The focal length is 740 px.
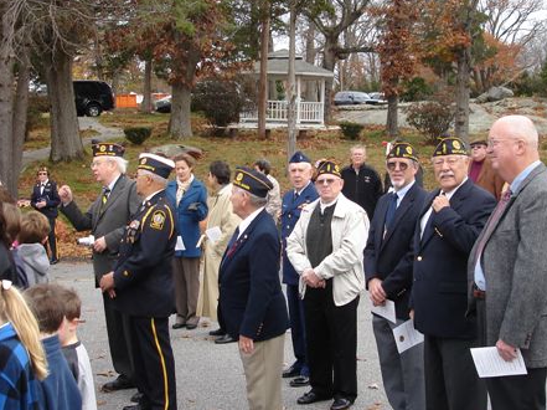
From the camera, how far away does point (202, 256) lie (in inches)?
350

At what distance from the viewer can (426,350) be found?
479cm

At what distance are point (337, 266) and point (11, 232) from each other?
2.40m

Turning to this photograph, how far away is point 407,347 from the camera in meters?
5.23

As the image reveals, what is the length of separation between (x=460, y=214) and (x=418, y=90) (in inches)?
1630

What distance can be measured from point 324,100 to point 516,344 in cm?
3161

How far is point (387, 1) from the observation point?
32.3 meters

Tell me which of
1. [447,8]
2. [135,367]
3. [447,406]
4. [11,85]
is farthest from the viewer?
[447,8]

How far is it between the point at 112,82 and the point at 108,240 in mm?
56503

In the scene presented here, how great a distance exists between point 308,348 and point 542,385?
103 inches

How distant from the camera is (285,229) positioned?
7.39m

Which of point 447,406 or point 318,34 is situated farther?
point 318,34

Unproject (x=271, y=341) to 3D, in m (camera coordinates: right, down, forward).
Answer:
(-0.02, 0.93, 5.13)

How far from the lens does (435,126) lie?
28.8 meters

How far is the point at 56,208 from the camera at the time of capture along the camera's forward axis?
1270 cm

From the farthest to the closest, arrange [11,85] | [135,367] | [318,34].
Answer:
1. [318,34]
2. [11,85]
3. [135,367]

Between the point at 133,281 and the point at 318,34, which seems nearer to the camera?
the point at 133,281

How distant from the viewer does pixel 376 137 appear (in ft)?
106

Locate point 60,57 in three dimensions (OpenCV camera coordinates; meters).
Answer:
(-6.85, -4.72, 23.64)

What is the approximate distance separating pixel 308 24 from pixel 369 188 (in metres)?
39.7

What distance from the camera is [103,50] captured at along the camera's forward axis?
63.5 feet

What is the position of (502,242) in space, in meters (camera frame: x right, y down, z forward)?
(1.14, 0.19, 3.68)

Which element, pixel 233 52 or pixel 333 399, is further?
pixel 233 52
